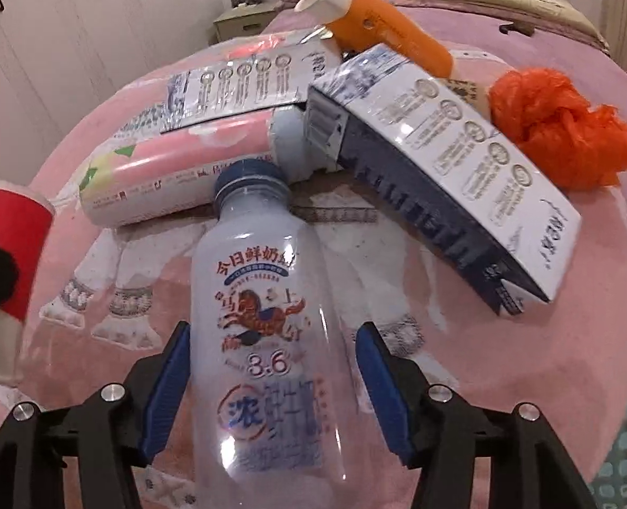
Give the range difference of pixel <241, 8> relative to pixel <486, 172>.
~159.8 centimetres
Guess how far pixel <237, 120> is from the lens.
~16.9 centimetres
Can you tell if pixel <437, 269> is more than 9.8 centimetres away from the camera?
Yes
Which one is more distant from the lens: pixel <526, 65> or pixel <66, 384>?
Pixel <526, 65>
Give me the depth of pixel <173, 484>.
~10.9 centimetres
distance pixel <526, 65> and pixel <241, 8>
~188.4 centimetres
